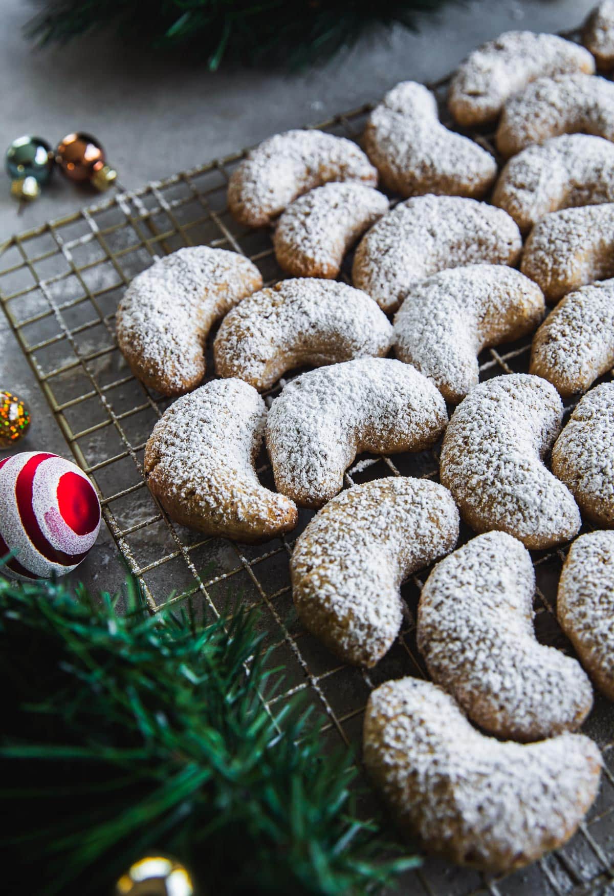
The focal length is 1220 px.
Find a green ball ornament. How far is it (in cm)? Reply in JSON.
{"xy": [28, 166], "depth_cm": 50.8}
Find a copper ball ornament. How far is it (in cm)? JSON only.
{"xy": [84, 161], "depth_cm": 50.6}
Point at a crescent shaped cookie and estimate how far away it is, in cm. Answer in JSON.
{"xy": [474, 779], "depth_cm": 35.6}
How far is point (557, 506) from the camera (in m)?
0.40
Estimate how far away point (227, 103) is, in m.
0.54
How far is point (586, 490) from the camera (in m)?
0.40
